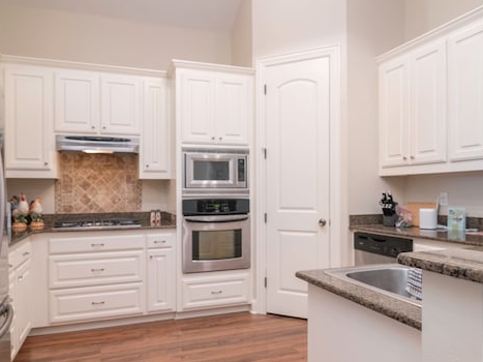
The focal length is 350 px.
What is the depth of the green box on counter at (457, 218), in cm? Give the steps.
Edge pixels: (456, 207), (456, 231)
Real size ≈ 20.0 cm
Size in the image = 231 − 207 = 24 px
Distance from the camera = focal length × real size / size in the image = 350 × 20.0 / 24 = 291.7 cm
